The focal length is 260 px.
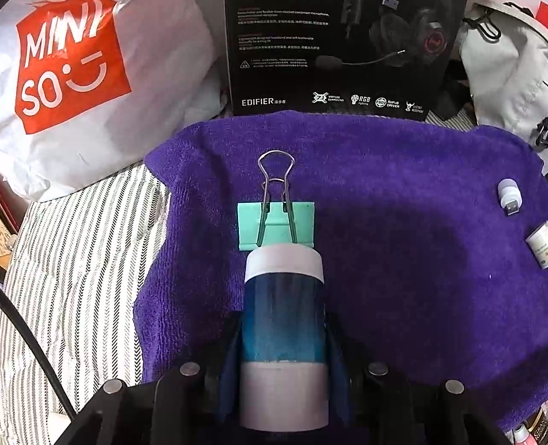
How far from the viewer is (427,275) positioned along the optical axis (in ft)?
0.440

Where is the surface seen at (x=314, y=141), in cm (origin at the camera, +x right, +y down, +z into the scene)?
(2.7, -5.6, 17.2)

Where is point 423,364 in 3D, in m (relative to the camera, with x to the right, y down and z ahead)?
(0.078, 0.072, 0.104)

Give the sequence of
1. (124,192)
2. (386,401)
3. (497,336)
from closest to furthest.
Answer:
(386,401) < (497,336) < (124,192)

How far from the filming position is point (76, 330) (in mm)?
119

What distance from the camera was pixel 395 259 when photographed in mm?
141

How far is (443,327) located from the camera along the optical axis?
0.115 m

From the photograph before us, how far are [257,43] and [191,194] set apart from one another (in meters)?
0.138

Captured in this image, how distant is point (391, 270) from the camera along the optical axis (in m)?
0.136

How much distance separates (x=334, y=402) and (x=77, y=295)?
16.4cm

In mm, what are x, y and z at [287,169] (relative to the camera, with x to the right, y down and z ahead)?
(9, -36, 174)

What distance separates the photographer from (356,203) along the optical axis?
0.539 feet

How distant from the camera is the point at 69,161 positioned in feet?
0.494

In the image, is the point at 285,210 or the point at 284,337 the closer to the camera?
the point at 284,337

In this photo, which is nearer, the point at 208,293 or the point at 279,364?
the point at 279,364

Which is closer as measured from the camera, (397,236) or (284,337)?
(284,337)

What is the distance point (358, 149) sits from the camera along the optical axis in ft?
0.582

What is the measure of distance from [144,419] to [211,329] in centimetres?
5.3

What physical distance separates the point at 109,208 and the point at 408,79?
11.25 inches

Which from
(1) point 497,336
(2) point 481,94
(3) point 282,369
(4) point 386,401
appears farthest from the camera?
(2) point 481,94

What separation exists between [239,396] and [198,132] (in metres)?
0.151

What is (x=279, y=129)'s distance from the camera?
16.7cm

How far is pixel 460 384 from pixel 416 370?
57mm
